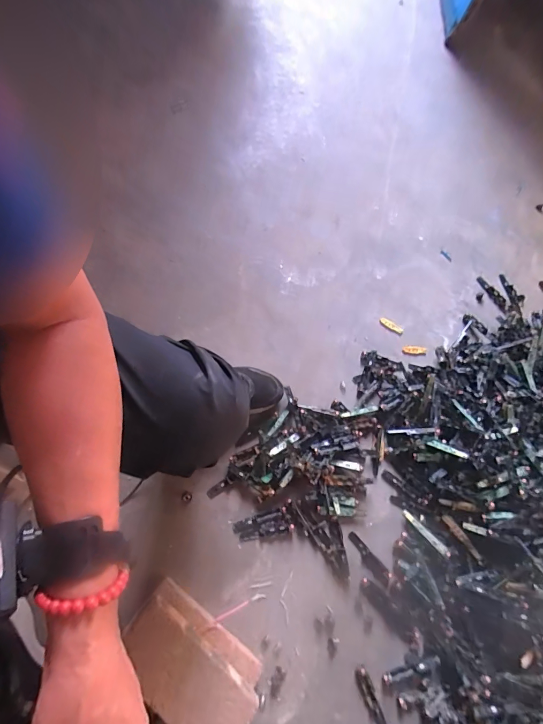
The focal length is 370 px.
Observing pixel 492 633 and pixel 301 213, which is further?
pixel 301 213

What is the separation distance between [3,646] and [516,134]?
5.317 feet

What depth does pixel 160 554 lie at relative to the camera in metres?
0.672

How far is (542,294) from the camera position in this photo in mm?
954

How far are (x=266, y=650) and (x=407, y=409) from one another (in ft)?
1.742

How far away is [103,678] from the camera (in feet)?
0.717

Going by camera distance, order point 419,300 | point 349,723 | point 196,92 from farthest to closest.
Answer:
point 196,92
point 419,300
point 349,723

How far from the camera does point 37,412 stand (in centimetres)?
24.7

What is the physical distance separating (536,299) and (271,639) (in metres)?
0.978

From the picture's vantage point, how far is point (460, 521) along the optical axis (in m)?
0.725

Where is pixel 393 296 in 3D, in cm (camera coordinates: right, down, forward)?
(30.4, -16.3, 93.7)

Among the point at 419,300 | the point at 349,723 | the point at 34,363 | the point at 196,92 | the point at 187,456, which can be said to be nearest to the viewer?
the point at 34,363

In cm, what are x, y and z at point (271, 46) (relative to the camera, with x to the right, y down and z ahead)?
(-0.4, -97.9, 116.0)

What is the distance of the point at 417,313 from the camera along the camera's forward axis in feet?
3.020

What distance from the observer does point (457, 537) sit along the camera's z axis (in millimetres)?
726

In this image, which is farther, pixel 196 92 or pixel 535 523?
pixel 196 92

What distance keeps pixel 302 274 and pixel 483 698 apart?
2.882 ft

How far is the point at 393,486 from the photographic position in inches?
30.35

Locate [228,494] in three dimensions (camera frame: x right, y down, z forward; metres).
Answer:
(-0.086, 0.261, 0.716)

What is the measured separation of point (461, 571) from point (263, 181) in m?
1.035

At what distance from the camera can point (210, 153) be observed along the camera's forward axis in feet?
3.552

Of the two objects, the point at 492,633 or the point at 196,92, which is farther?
the point at 196,92

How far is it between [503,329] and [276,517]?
0.688 m
